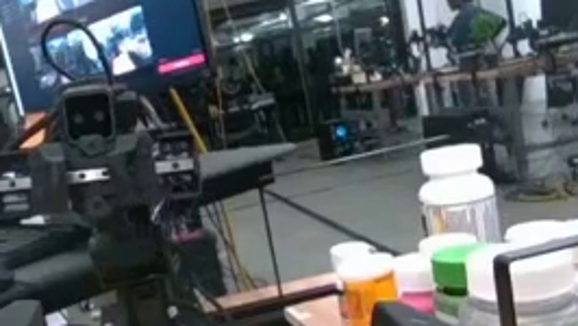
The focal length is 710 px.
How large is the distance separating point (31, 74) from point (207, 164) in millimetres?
421

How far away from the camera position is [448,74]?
17.728 ft

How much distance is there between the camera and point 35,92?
139.0 cm

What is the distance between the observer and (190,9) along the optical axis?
3.812 ft

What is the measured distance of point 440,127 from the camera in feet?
17.520

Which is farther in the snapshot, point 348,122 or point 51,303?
point 348,122

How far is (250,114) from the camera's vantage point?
5523 millimetres

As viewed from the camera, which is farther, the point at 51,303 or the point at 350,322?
the point at 51,303

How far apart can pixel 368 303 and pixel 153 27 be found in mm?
763

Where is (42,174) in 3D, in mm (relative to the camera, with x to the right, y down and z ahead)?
(-205, 9, 564)

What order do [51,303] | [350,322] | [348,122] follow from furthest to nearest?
[348,122]
[51,303]
[350,322]

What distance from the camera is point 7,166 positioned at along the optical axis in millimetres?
579

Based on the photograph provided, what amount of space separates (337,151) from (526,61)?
1.442 m

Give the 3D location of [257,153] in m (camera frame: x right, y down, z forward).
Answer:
(-0.064, -0.017, 1.342)

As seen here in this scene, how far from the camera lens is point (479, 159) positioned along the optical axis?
687 millimetres

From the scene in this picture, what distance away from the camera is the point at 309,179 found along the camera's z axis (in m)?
5.577

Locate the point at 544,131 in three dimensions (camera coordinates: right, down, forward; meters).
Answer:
(1.635, -0.195, 5.079)

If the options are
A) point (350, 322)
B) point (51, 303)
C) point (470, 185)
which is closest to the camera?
point (350, 322)

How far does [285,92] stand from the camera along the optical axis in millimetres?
5596

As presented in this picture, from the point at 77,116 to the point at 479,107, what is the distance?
486.5cm

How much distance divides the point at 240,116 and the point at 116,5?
425.2 cm

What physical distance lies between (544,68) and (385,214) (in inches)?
59.34
